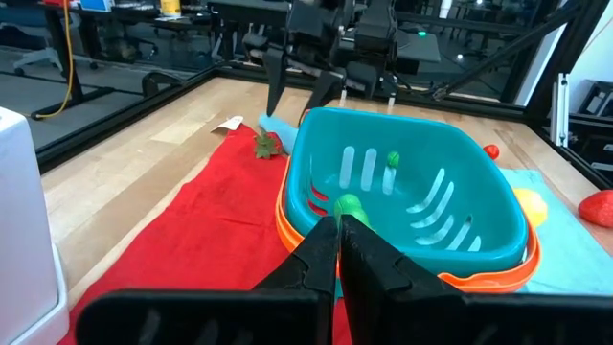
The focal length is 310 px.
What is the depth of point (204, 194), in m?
0.33
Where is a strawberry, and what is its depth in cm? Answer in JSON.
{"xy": [597, 205], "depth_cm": 36.1}
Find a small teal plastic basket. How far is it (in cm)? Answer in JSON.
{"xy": [442, 207], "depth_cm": 31.5}
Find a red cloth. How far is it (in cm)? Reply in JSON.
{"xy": [209, 245], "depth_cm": 27.2}
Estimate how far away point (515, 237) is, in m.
0.19
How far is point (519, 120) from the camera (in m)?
0.67
